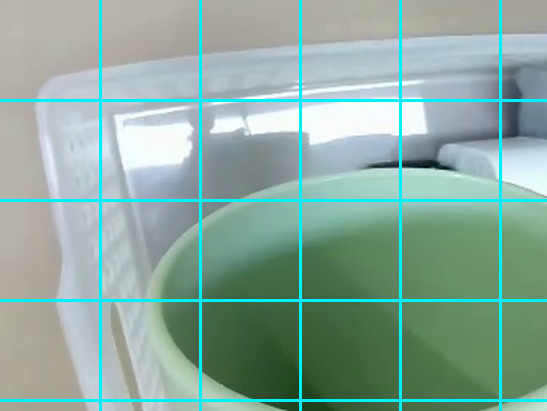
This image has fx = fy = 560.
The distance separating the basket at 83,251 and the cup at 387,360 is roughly 178 mm.
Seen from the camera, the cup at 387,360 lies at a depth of 127 mm.
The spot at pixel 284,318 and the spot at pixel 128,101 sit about 164 mm from each other.
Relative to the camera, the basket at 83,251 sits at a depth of 259 mm.
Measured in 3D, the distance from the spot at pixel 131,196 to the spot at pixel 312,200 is 161 mm.
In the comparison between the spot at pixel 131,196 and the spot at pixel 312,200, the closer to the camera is the spot at pixel 312,200.
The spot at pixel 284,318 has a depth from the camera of 119 mm.
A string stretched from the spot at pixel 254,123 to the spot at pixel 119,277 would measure 97 mm.
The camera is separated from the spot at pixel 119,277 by 264 mm.
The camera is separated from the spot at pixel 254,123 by 259 mm.
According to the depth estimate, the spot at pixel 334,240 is 118 mm from the camera.
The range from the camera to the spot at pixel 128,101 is 250 mm.
